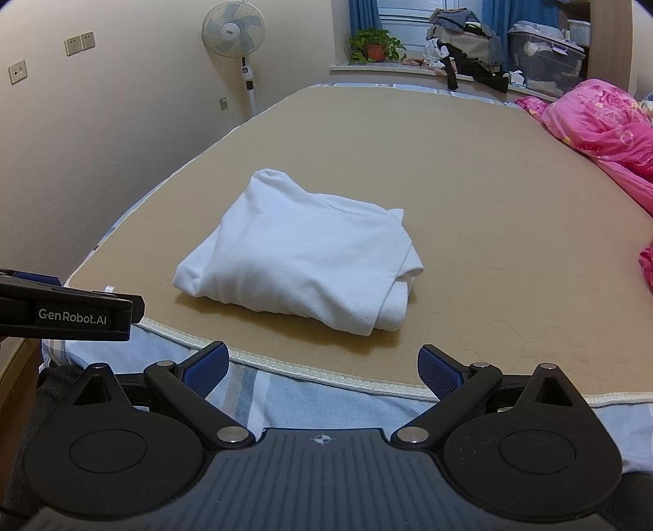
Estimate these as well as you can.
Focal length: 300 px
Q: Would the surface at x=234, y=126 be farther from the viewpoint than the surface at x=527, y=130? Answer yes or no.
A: yes
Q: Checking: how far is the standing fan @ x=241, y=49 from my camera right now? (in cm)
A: 158.0 cm
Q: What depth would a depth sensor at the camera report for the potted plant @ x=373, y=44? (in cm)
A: 180.0 cm
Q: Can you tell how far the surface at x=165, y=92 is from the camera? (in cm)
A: 142.6 cm
